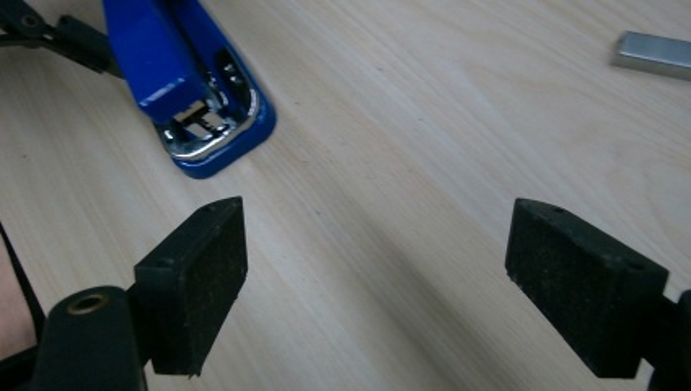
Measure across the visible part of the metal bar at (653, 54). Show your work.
Real span ≈ 1.4 cm
Opposite edges: (650, 71), (657, 36)
Span in pixels = √((657 - 650)² + (71 - 36)²) = 36 px
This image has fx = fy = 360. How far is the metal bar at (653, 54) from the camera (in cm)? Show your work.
Depth = focal length × real span / span in pixels = 360 × 1.4 / 36 = 14.0 cm
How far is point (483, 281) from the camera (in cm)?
14.7
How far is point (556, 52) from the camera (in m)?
0.167
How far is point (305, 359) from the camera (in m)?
0.152
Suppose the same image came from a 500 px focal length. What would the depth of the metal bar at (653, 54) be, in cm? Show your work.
Depth = focal length × real span / span in pixels = 500 × 1.4 / 36 = 19.4 cm
